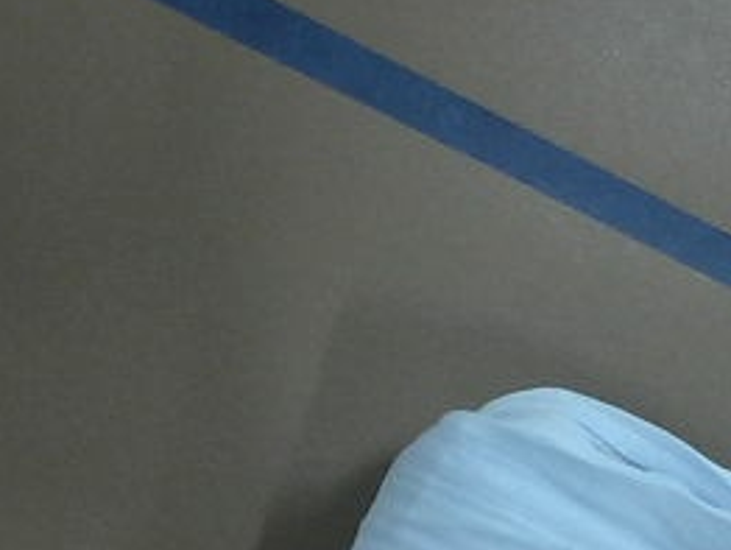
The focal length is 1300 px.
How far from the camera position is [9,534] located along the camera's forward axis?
0.673 ft

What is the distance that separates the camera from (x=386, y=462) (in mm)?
222

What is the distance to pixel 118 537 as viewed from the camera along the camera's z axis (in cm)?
20.9

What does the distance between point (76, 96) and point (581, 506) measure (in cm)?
10.7

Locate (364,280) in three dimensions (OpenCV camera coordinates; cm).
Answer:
(0.0, 0.1, 22.4)

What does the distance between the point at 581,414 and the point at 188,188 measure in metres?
0.077

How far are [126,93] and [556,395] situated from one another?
88 mm

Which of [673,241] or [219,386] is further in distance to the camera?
[673,241]

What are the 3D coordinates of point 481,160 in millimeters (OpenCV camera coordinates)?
(21, -21, 234)

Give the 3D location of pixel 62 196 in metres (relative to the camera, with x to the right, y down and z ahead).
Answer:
(-0.048, -0.012, 0.212)

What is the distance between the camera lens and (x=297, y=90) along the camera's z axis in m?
0.225

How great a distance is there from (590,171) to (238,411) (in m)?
0.079

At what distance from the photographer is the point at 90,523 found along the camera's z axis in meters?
0.209

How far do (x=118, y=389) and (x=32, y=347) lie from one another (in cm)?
1.5

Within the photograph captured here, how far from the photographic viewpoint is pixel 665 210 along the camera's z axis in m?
0.245

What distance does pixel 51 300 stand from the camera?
0.690ft

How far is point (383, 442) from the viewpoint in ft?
0.728

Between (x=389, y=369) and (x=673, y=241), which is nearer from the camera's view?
(x=389, y=369)

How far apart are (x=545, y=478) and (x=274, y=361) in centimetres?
4.9

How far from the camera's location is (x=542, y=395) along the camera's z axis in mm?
224
